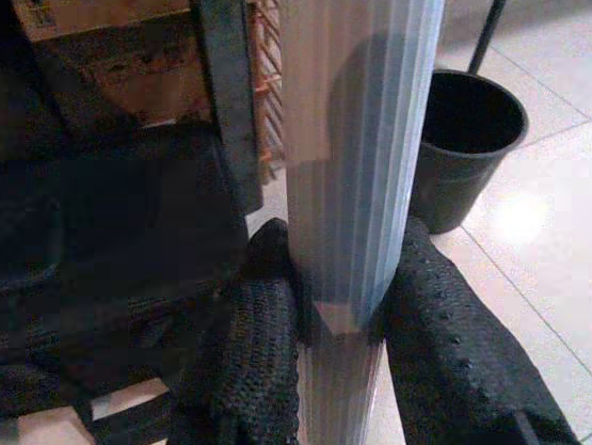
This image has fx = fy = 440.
What's the distance to the spot at pixel (584,272) from the camera position? Measure in centimeters. Digits only. Answer: 91.0
Tell which is farther away: the spot at pixel (83,82) or the spot at pixel (387,163). Answer: spot at pixel (83,82)
Depth estimate for the spot at pixel (501,206), please. Measure in centimeters. Digits only. Answer: 101.0
Kindly provide the distance between the spot at pixel (584,272) and the spot at pixel (387,163). Measure in centimeters. Digits only. Answer: 104.2
Report the point-to-point distance between the spot at pixel (83,82) and the spot at pixel (256,299). Measure in centimeters. Digits only. Answer: 84.1
Along the optical axis, what's the offset from the spot at pixel (256,299) to the spot at pixel (572,403)? Measure in centimeters. Digits only. Answer: 69.4
